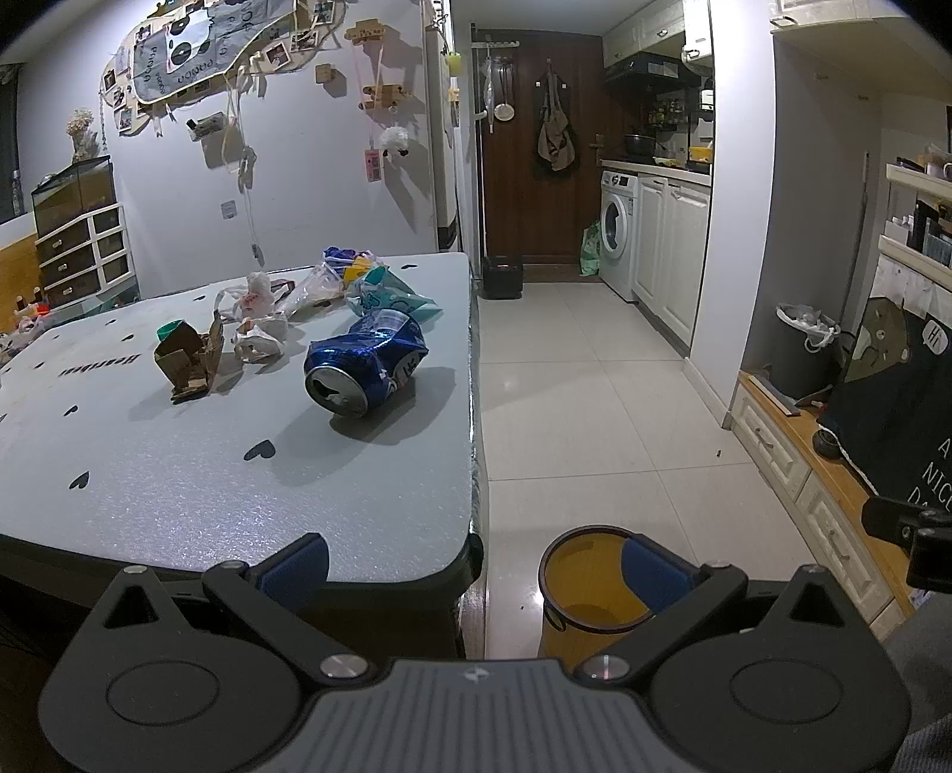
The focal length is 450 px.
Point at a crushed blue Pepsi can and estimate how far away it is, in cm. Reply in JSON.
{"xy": [351, 374], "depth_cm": 30.4}
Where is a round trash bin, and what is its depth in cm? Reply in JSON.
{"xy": [593, 570], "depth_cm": 91.8}
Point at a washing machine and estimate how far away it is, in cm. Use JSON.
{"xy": [619, 189], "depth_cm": 238.5}
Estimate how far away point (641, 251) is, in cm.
229.6
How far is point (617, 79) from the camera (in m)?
2.19
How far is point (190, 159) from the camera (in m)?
1.01
